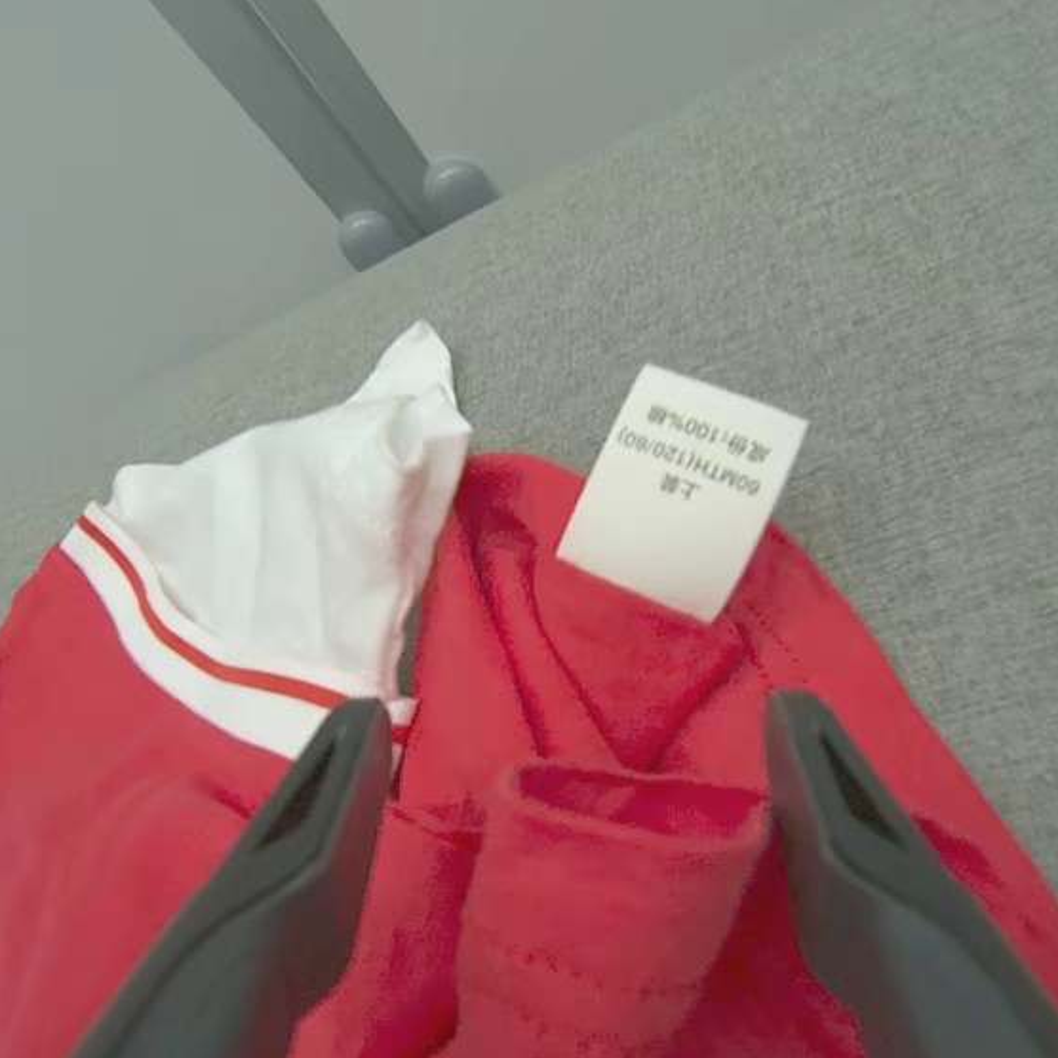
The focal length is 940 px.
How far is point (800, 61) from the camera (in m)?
0.25
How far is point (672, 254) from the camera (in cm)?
21.9
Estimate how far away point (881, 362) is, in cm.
17.0
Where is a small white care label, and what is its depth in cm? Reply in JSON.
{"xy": [701, 450], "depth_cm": 13.5}
